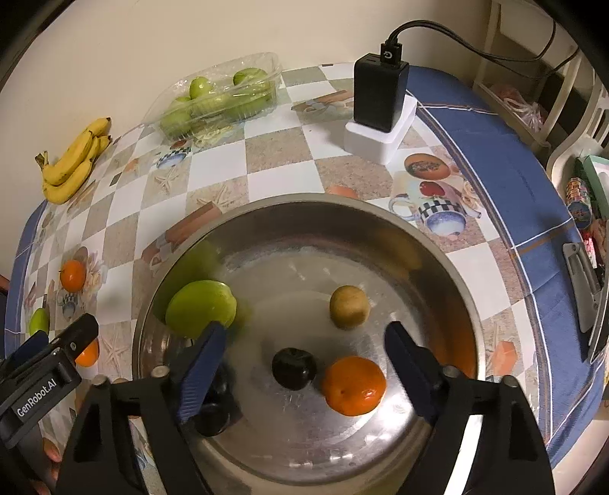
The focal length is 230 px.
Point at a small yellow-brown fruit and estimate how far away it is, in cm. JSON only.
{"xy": [349, 307], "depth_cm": 13.5}
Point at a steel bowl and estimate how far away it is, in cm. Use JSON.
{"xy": [406, 254], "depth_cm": 14.4}
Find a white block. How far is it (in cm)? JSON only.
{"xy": [370, 142], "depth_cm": 18.4}
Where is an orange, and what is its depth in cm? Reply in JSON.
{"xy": [353, 385], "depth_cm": 10.9}
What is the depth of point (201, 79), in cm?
24.5
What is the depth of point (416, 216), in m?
0.17
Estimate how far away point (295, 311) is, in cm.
15.7
